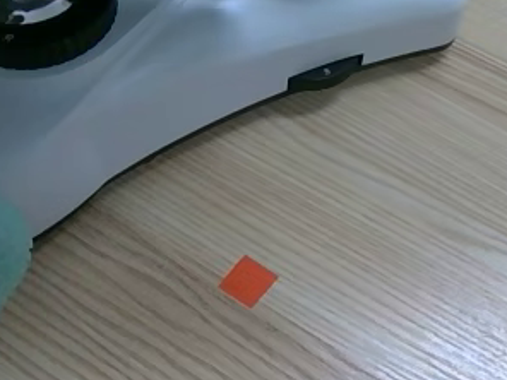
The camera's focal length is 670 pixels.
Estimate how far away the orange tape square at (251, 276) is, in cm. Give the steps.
Real size ~ 1.9 cm
Edge pixels: (237, 298), (260, 264)
Apparent size = sqrt((260 - 237)**2 + (298 - 264)**2) = 41 px
Distance from the camera = focal length * real size / apparent size = 670 * 1.9 / 41 = 31.0 cm
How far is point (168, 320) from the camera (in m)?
0.288
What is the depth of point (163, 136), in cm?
30.6
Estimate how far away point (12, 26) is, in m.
0.251
